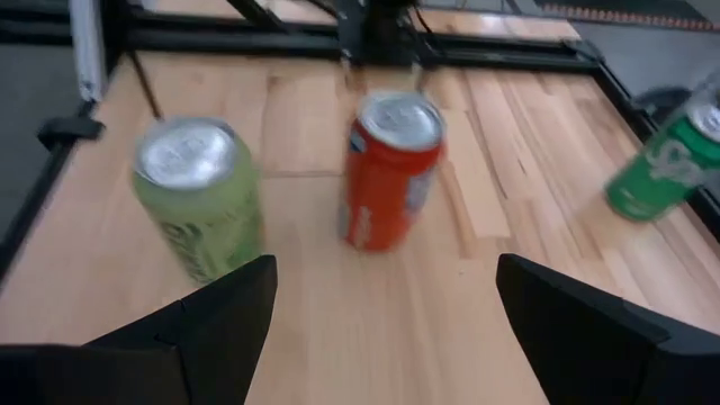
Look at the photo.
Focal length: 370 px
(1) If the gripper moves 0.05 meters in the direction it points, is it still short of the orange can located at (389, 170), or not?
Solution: Yep.
